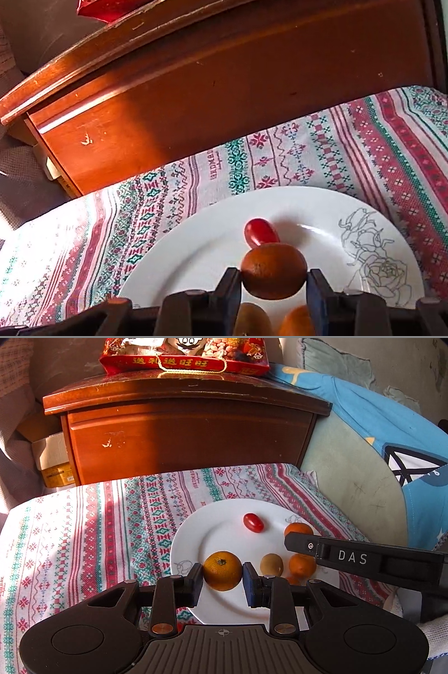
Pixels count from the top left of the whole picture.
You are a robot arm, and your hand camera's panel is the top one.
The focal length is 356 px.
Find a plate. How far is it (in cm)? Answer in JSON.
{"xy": [180, 248], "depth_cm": 26.3}
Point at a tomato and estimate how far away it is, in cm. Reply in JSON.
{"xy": [260, 230], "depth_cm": 23.4}
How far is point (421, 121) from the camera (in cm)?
29.0
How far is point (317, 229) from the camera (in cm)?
23.7
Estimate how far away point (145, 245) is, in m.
0.29
